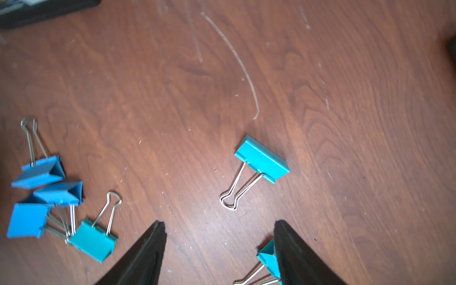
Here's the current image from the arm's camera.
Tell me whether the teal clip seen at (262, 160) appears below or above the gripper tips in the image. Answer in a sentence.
The teal clip seen at (262, 160) appears above the gripper tips in the image.
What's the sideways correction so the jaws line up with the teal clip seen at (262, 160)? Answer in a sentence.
In the left-right direction, the teal clip seen at (262, 160) is displaced from the claw by 40 mm to the right.
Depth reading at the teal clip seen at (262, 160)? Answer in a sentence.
The distance from the camera to the teal clip seen at (262, 160) comes out to 162 mm.
